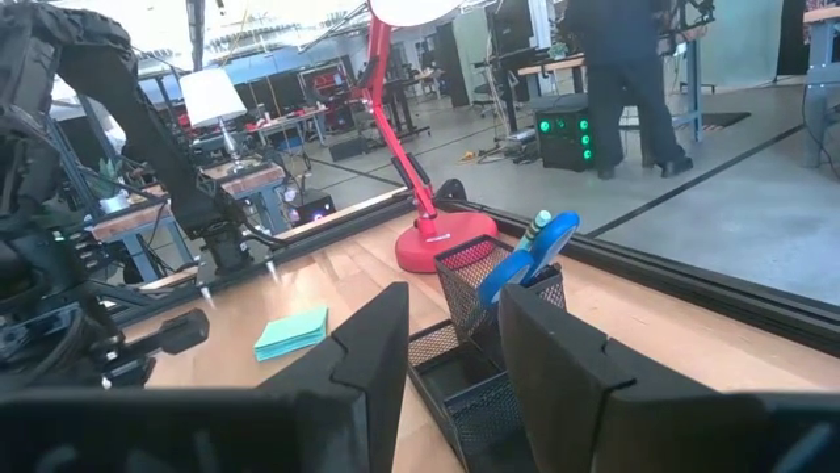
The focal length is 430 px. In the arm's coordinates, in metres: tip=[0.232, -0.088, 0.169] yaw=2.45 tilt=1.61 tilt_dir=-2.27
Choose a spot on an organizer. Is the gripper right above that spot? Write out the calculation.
Organizer: pixel (456, 360)
Spot straight below the gripper: below the picture
Offset right in the picture ≈ -0.025 m
Offset up in the picture ≈ 0.227 m
Picture right, in the arm's axes = (cos(yaw), sin(yaw)) = (cos(2.45), sin(2.45)) = (-0.770, 0.638)
Picture up, in the arm's axes = (-sin(yaw), cos(yaw)) = (-0.638, -0.770)
Move = offset right * picture right + offset up * picture up = -0.025 * (-0.770, 0.638) + 0.227 * (-0.638, -0.770) = (-0.126, -0.191) m
Target = tip + move = (0.232, -0.088) + (-0.126, -0.191) = (0.106, -0.279) m
Distance to move = sqrt((-0.126)^2 + (-0.191)^2) = 0.229 m
Lined up (within 0.02 m)? 0.229 >= 0.02, so no
